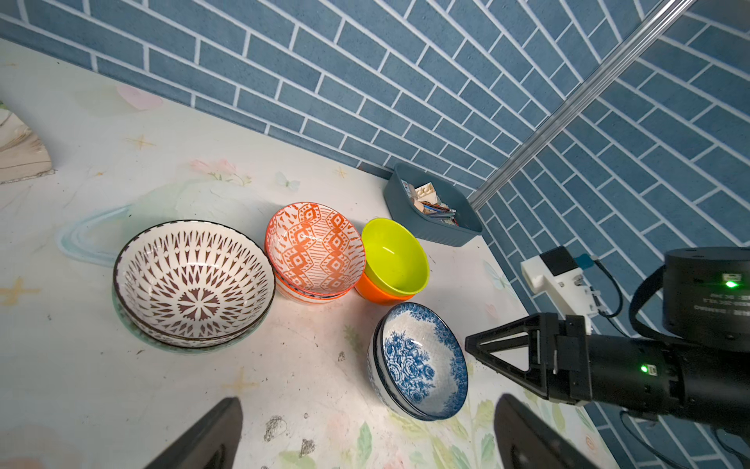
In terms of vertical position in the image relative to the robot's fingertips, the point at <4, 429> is further down.
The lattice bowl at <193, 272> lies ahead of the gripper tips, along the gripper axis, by 15.9 cm.
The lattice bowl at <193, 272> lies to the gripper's left.
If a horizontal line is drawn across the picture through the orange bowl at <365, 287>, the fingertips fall below it.
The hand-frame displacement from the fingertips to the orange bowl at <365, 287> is 0.1 cm left, 10.9 cm down and 22.6 cm forward.
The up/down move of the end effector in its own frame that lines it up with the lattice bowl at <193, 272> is 4.6 cm down.
